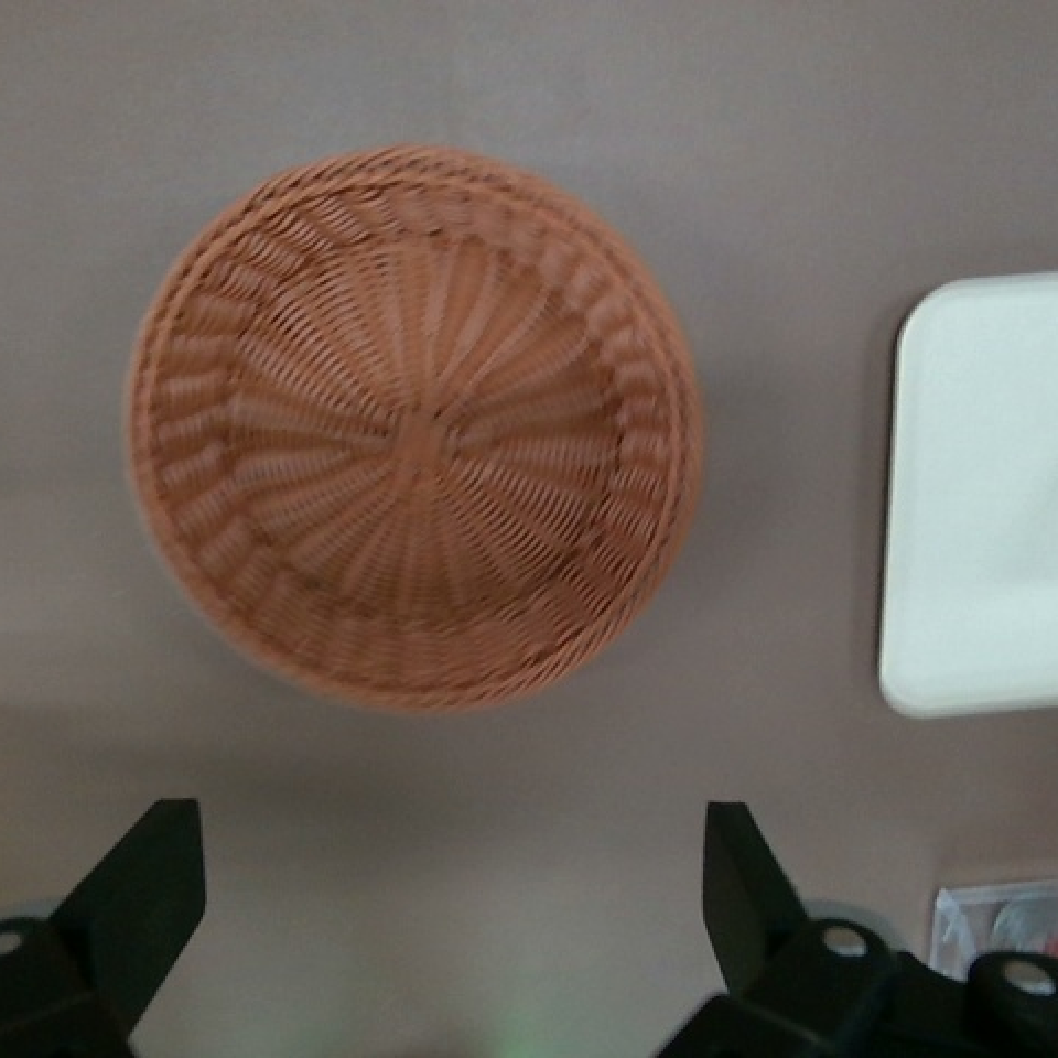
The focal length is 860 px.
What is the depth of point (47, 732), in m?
0.543
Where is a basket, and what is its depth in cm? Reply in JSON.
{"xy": [415, 426], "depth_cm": 47.4}
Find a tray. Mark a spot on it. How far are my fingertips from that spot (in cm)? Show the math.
Where the fingertips would meet: pixel (460, 814), depth ≈ 16.3 cm
Tray: pixel (1001, 552), depth ≈ 51.9 cm
Ahead = object depth − fingertip depth = 51.9 − 16.3 = 35.6 cm
Right of the fingertips ≈ 30.4 cm
Down from the fingertips ≈ -4.5 cm
Straight-line distance = √(ahead² + right² + down²) = √(35.6² + 30.4² + (-4.5)²) = 47.0 cm
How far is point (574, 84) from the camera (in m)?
0.433
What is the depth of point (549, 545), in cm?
49.8
